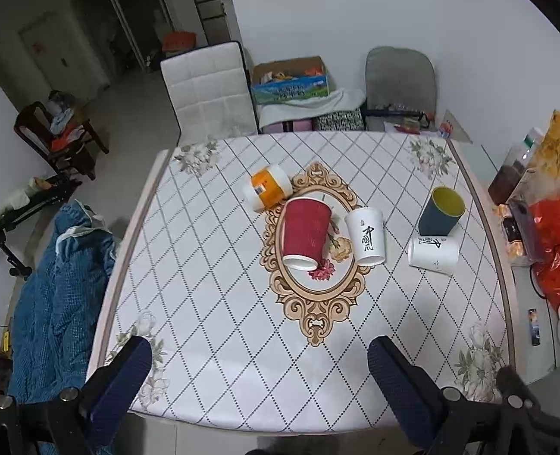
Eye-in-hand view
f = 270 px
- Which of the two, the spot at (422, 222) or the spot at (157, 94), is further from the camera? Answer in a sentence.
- My answer is the spot at (157, 94).
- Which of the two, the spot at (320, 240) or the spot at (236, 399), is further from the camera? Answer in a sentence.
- My answer is the spot at (320, 240).
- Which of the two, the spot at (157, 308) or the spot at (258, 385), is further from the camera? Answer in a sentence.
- My answer is the spot at (157, 308).
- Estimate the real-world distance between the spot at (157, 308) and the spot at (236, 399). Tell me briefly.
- 23.9 cm or so.
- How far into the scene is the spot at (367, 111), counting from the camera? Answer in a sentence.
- I'd estimate 125.2 cm.
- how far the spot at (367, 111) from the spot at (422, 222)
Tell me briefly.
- Estimated: 99.2 cm.
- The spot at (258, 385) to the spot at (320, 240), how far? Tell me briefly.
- roughly 27.2 cm
